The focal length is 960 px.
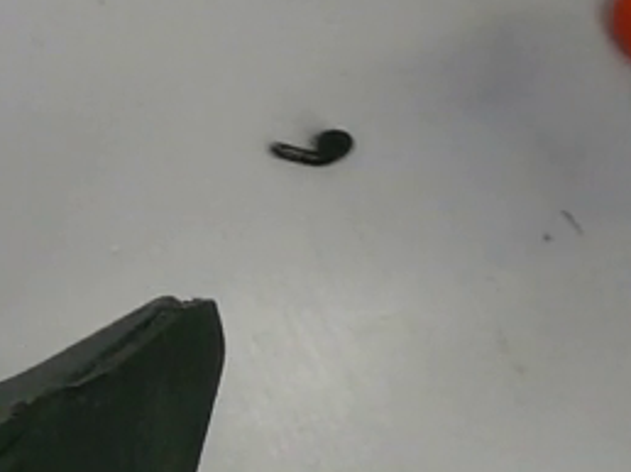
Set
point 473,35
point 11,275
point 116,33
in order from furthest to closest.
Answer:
point 473,35, point 116,33, point 11,275

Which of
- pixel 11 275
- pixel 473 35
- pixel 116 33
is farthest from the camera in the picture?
pixel 473 35

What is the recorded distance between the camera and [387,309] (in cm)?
39.4

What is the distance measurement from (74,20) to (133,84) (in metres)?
0.032

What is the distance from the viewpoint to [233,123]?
1.274ft

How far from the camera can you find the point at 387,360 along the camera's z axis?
1.280 ft

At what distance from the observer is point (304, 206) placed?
39.1 centimetres

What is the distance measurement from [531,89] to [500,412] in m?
0.148

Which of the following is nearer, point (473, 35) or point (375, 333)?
point (375, 333)

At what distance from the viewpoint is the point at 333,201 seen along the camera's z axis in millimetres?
395

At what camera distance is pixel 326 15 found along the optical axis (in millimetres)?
409

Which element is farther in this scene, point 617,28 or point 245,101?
point 617,28

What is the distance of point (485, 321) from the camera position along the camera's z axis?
0.406m

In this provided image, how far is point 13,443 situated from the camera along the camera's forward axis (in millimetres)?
93

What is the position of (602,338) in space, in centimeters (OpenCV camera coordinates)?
(13.0, 4.7, 42.3)

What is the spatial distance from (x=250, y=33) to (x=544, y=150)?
142mm

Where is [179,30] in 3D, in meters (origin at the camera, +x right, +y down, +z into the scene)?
(-0.053, -0.081, 0.388)

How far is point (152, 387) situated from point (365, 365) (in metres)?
0.266

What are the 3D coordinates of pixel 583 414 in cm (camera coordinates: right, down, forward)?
(11.8, 7.9, 41.3)

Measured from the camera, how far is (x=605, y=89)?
17.64 inches

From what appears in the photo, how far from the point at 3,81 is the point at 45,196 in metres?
0.045

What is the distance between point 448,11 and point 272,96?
3.75 inches

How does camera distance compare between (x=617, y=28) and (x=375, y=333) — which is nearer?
(x=375, y=333)
